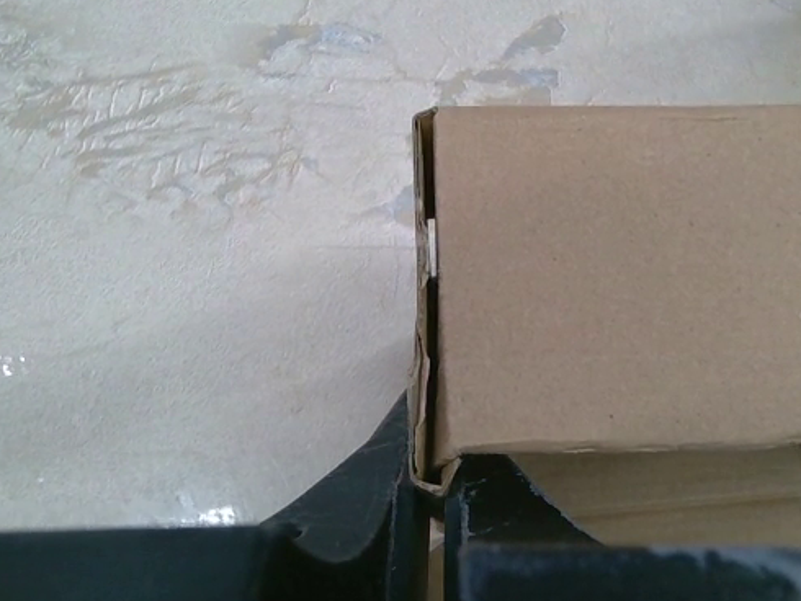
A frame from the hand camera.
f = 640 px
For the box at (630, 267), what's the left/right correction for the gripper? I need it in mm.
=> right 31
